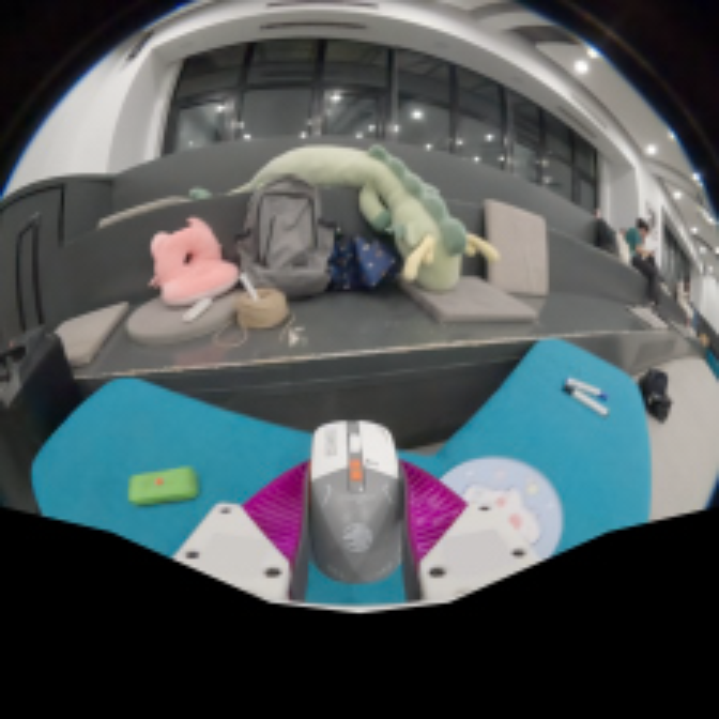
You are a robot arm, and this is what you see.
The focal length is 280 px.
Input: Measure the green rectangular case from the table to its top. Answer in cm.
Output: 2.4 cm
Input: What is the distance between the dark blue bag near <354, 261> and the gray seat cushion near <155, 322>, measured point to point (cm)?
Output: 70.3 cm
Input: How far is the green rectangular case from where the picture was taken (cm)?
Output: 27.6 cm
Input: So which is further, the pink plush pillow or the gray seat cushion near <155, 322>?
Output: The pink plush pillow
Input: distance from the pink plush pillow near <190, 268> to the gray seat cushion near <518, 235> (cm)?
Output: 148.6 cm
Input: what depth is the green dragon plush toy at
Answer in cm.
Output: 90.1 cm
